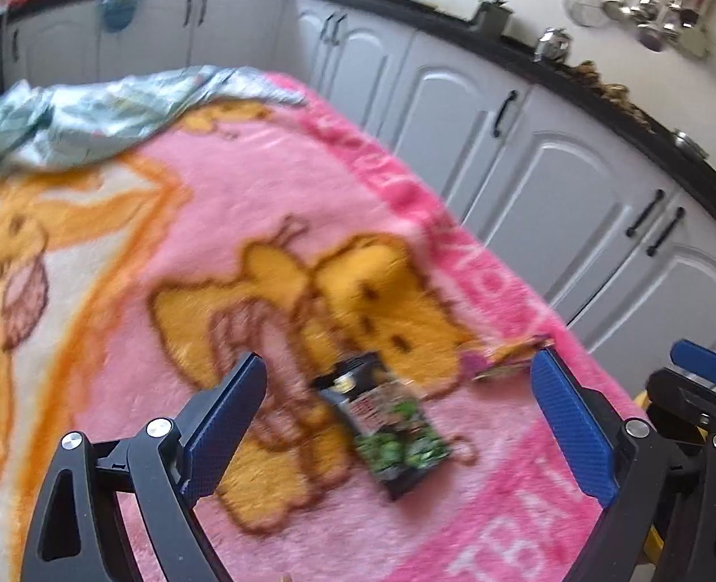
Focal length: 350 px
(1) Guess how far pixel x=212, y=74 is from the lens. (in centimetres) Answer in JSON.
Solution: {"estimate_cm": 45.7}
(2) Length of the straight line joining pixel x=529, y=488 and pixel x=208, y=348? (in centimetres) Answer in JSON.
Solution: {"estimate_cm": 21.3}
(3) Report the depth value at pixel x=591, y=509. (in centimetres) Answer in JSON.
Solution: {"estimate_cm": 16.2}
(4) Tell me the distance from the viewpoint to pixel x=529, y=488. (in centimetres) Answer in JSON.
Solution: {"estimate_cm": 17.4}
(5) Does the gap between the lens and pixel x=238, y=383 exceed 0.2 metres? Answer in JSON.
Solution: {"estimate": false}
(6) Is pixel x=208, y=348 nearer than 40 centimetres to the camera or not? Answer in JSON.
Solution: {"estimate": true}
